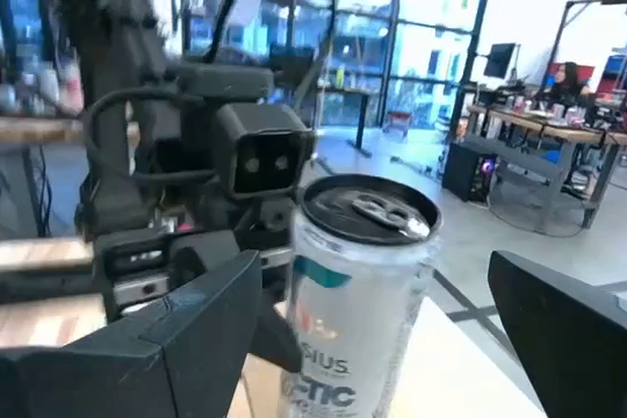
how much do i slide the jaws over and up or down so they're lined up on the silver can at pixel (366, 222)
left by 0.005m, up by 0.002m
